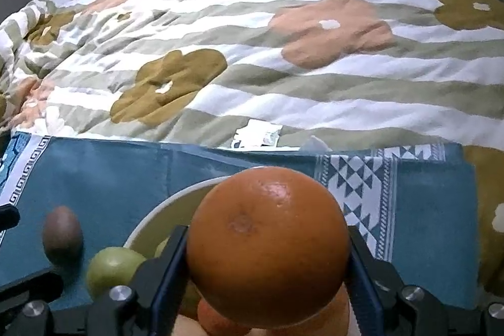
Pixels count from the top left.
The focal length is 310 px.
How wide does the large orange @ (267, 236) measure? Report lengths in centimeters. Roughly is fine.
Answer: I'd put it at 5 centimeters.
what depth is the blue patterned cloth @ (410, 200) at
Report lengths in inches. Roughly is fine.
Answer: That's 9 inches.
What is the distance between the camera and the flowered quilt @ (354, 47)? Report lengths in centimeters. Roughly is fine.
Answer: Approximately 61 centimeters.
